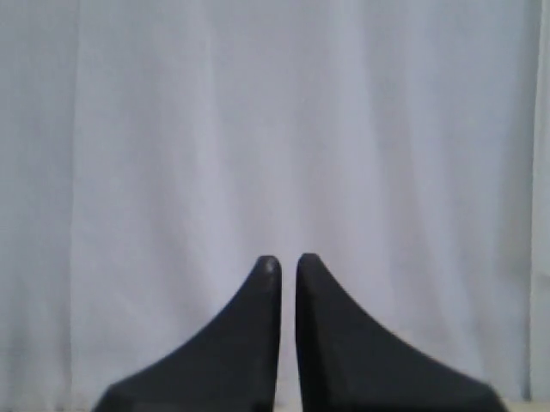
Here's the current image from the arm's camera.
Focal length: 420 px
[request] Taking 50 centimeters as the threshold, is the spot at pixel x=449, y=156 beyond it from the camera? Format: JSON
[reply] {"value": true}
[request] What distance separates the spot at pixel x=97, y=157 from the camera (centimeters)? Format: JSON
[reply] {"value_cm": 70.3}
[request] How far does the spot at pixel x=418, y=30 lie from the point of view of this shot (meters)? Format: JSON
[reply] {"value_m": 0.652}
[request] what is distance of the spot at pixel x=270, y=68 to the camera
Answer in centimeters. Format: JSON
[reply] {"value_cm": 66.9}
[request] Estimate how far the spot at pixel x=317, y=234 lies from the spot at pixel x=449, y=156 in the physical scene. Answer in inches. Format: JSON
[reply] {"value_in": 9.4}
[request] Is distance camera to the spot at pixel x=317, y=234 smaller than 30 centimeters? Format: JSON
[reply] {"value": false}
